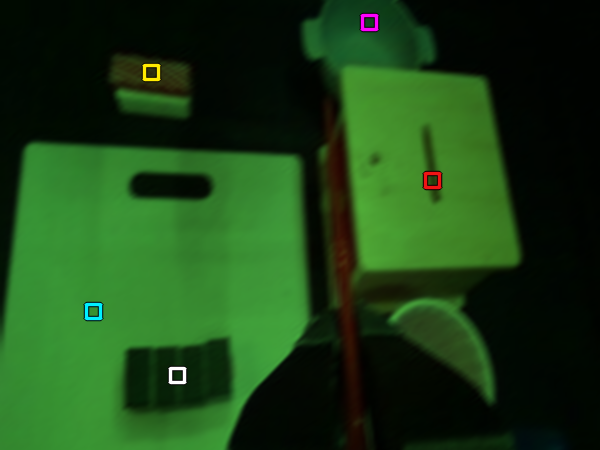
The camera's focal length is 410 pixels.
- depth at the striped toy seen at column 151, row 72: 41.1 cm
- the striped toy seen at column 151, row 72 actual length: 7.5 cm
